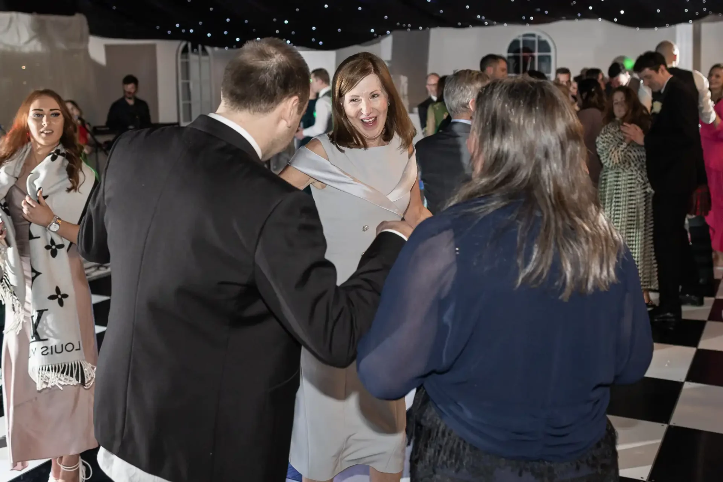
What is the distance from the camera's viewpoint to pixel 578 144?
1.22m

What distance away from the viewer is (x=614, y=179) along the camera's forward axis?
4.52 metres

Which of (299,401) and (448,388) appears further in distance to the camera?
(299,401)

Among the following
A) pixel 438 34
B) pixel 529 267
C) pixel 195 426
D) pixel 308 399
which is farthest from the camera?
pixel 438 34

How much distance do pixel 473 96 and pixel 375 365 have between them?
1.72 m

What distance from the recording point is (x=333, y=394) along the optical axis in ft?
7.21

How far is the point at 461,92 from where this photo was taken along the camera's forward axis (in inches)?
111

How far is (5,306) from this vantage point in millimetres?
2680

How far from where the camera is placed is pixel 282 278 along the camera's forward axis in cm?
127

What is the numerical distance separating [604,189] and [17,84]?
606 cm

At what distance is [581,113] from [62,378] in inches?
142

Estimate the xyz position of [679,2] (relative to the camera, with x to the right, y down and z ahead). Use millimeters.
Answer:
(3955, -2968, 9484)

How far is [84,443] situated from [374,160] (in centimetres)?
135

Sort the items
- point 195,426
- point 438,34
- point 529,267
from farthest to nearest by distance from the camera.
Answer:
point 438,34
point 195,426
point 529,267

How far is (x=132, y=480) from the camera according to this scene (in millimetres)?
1452

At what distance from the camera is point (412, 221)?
7.84ft

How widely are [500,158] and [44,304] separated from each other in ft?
6.22

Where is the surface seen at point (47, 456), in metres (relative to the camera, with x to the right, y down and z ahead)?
(-1.03, 0.71, 2.50)

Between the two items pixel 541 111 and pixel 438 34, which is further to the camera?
pixel 438 34

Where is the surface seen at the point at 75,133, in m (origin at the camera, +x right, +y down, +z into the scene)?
(-0.99, -0.38, 2.66)

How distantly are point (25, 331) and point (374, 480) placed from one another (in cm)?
128

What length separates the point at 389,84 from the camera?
7.80ft
